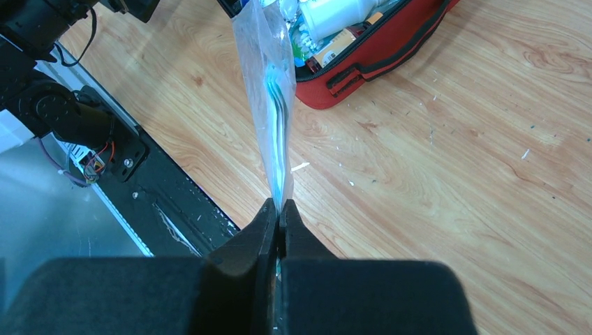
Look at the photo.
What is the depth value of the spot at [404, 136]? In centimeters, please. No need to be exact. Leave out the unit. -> 34
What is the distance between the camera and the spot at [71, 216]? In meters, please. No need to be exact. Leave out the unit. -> 0.50
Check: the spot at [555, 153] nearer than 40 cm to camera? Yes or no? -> Yes
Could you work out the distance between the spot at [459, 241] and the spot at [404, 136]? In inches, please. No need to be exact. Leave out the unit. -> 5
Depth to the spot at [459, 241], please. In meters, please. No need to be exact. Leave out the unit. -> 0.31
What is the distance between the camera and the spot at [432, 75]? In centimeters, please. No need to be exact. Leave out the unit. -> 34
